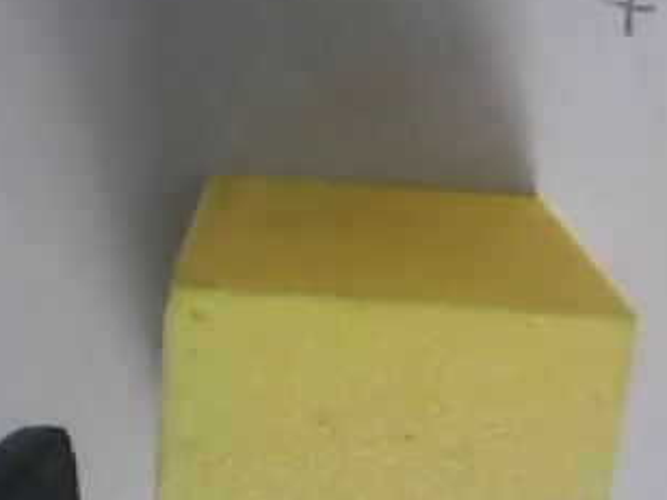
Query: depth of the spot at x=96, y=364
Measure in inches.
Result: 7.9
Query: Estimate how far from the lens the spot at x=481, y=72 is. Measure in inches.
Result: 7.4
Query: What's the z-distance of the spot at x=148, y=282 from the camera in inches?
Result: 7.7
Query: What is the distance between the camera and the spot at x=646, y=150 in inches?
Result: 7.6
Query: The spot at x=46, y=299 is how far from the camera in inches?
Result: 7.7
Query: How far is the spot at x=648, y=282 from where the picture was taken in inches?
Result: 7.9
